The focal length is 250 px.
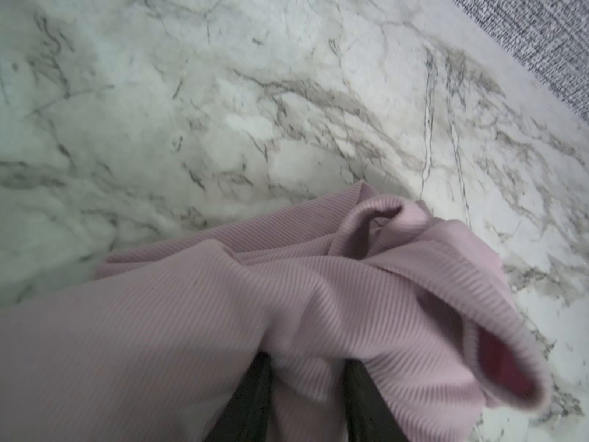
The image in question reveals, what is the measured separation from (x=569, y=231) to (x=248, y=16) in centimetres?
34.7

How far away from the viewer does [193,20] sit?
149mm

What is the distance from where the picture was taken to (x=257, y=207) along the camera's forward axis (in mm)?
138

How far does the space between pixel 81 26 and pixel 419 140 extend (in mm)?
216

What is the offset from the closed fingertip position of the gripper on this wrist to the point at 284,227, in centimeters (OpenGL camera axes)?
(-0.8, 4.9, -3.7)

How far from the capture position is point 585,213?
259mm

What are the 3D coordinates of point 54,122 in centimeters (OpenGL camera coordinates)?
(-10.7, 4.1, -11.5)

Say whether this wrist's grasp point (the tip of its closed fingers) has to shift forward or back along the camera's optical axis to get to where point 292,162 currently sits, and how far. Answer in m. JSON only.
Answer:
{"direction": "forward", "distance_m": 0.058}

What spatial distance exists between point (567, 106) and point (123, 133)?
46.9 centimetres

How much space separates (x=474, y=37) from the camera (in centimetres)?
25.4

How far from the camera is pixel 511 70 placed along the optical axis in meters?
0.268

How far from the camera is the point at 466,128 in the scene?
0.217 meters

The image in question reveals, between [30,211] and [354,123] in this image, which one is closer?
[30,211]

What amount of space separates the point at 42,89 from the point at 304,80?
0.440 feet

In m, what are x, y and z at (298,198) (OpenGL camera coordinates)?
(0.003, 0.012, -0.147)

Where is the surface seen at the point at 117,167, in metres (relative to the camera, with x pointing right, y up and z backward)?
(-0.083, 0.023, -0.119)

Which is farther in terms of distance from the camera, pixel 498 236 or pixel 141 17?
pixel 498 236

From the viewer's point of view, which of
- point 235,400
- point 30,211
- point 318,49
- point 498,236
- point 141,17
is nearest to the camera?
point 235,400

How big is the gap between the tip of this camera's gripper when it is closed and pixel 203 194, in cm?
9.0

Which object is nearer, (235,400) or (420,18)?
(235,400)

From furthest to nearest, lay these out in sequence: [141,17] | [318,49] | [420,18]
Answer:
[420,18] > [318,49] > [141,17]

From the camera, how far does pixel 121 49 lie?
131mm

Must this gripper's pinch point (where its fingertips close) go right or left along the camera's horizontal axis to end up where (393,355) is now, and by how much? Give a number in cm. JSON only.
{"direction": "right", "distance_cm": 2.9}

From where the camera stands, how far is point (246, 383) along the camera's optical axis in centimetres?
7.6

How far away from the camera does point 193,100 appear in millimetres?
138

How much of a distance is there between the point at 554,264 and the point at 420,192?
0.538 feet

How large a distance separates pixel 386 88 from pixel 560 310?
23.8cm
